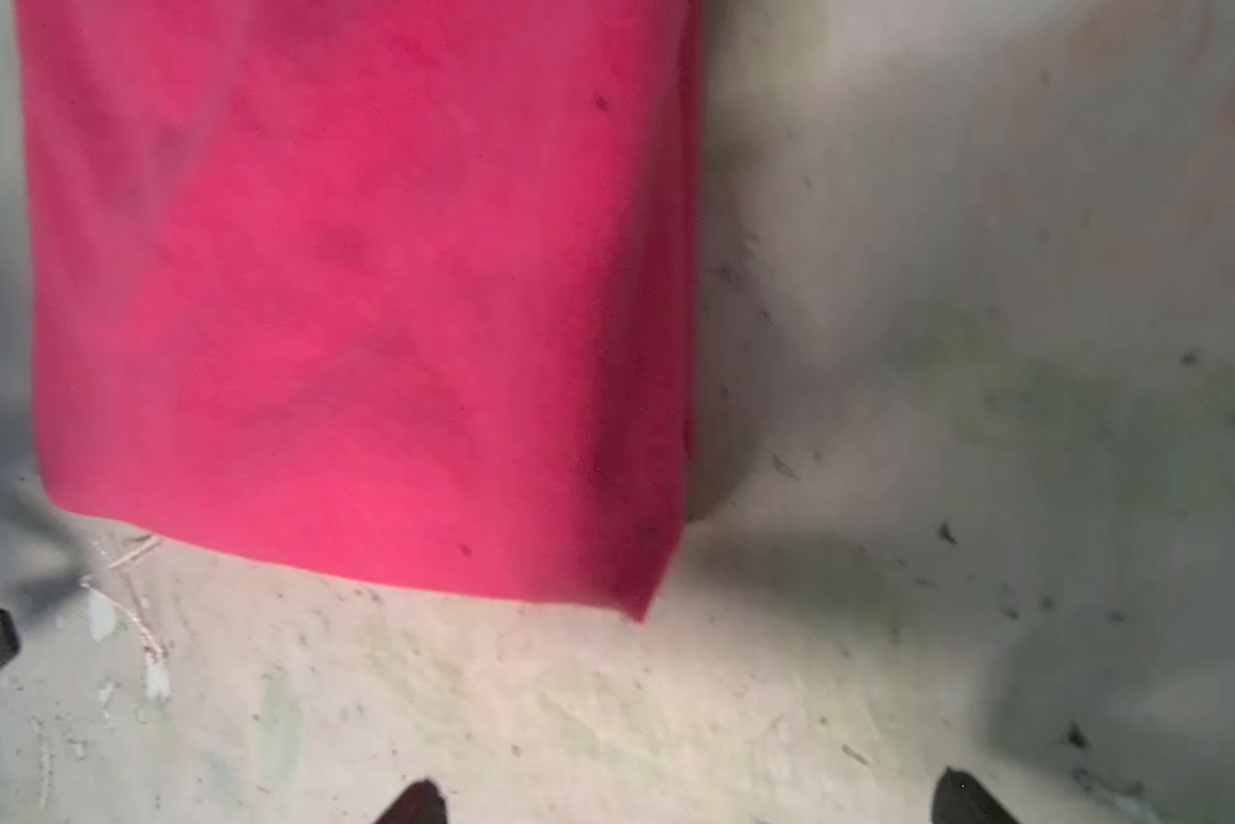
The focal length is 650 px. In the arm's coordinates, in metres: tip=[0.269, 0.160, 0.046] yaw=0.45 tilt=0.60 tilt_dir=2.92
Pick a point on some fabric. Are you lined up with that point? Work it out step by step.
Fabric: pixel (358, 48)
Where the gripper would land if lowered straight down: (746, 708)
Error right in the picture ≈ -0.061 m
Error up in the picture ≈ 0.111 m
Picture right, in the arm's axes = (cos(yaw), sin(yaw)) = (cos(0.45), sin(0.45)) = (0.900, 0.435)
Picture up, in the arm's axes = (-sin(yaw), cos(yaw)) = (-0.435, 0.900)
Move = error right × picture right + error up × picture up = -0.061 × (0.900, 0.435) + 0.111 × (-0.435, 0.900) = (-0.103, 0.073) m
Target = tip + move = (0.269, 0.160) + (-0.103, 0.073) = (0.166, 0.233) m
Distance to move = √((-0.103)² + 0.073²) = 0.126 m
Lined up (within 0.02 m)? 0.126 ≥ 0.02, so no
